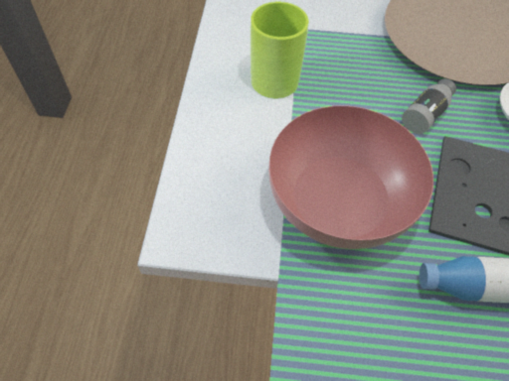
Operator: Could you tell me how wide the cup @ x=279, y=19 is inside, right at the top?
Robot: 2.9 inches
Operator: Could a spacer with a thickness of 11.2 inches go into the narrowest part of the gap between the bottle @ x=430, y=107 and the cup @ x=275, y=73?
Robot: no
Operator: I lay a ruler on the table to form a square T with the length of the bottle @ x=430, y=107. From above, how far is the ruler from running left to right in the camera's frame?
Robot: 39°
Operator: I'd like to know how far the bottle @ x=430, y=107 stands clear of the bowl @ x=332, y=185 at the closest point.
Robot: 2.6 inches
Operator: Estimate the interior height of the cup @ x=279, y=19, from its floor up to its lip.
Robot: 4.5 inches
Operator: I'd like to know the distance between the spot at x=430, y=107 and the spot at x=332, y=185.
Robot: 7.4 inches
